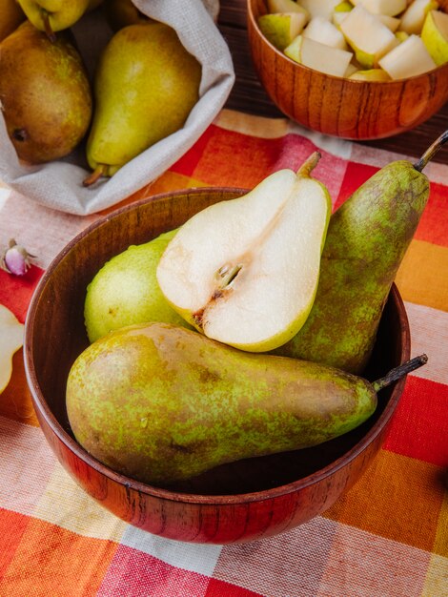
Input: Estimate the halved pear near [252, 261]'s real width, not how big it looks in the image. Spell it out.
Output: six centimetres
Input: How broad is the wooden bowl near [215, 489]? Spell it out.
Output: fifteen centimetres
Input: Quick one: depth of the green pear near [201, 403]? Spell it out.
Output: forty-one centimetres
